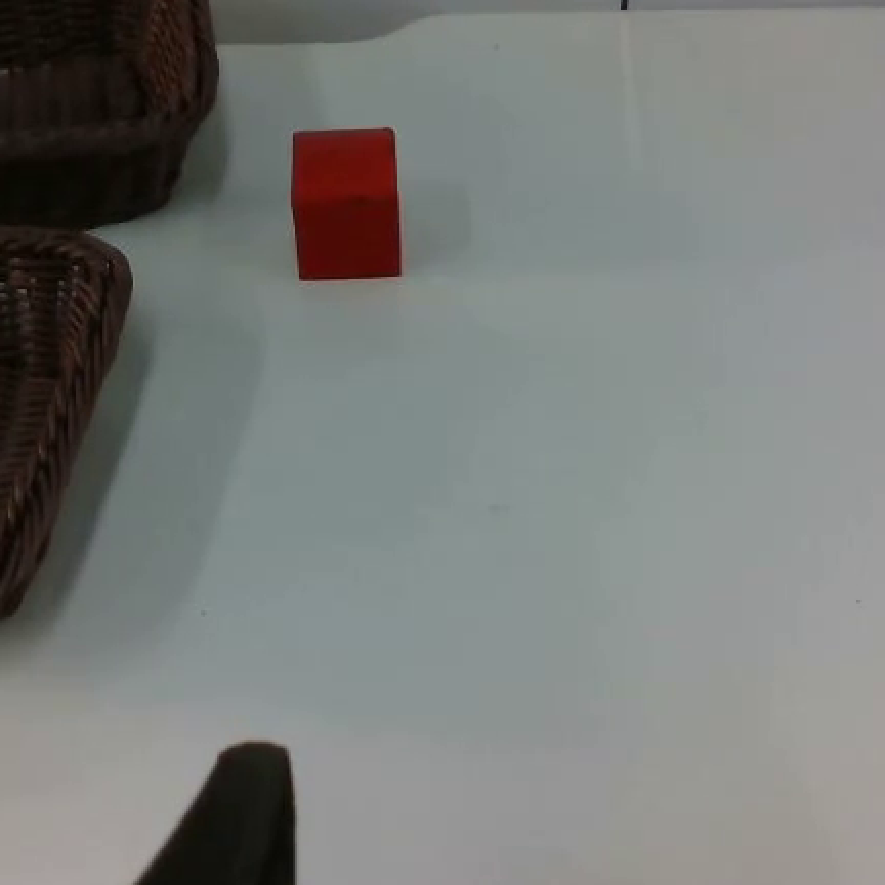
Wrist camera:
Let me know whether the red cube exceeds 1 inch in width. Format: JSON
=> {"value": true}
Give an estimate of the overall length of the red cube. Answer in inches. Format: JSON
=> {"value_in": 2.6}
